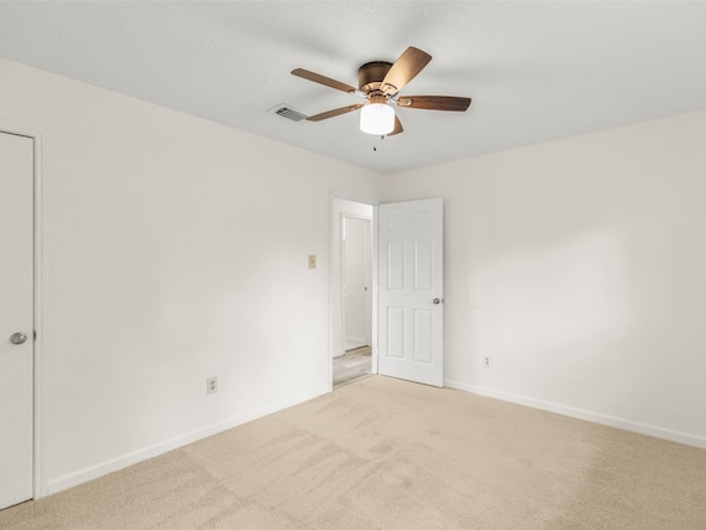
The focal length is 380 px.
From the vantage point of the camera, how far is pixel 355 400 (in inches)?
148

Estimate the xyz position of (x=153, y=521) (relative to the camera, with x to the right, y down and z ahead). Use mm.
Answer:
(-1049, 1349, 2014)

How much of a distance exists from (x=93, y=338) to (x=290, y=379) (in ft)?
5.67

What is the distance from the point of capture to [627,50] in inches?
79.1

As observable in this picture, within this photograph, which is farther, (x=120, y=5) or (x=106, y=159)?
(x=106, y=159)

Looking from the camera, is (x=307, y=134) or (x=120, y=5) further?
(x=307, y=134)

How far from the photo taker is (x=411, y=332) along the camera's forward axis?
4413 millimetres

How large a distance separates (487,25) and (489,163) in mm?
2242

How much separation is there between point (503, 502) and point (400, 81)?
2.36 meters

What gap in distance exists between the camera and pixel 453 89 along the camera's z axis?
97.3 inches

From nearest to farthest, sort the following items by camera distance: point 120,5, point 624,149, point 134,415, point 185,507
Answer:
point 120,5 → point 185,507 → point 134,415 → point 624,149

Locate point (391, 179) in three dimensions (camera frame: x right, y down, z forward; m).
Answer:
(0.48, -1.06, 4.75)

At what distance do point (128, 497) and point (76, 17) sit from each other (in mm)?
2536

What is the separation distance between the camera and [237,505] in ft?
7.05

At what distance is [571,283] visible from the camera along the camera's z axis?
11.1ft

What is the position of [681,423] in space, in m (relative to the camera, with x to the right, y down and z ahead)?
(2.49, 1.20, 2.90)

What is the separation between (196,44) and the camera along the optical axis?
197 centimetres

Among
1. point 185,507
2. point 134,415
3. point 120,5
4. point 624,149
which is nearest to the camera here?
point 120,5

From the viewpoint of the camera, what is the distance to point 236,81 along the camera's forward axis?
2367 millimetres

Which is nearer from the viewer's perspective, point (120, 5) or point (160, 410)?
point (120, 5)

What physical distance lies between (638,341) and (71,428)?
4097 millimetres

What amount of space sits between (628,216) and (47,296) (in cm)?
417

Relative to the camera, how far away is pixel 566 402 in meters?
3.43
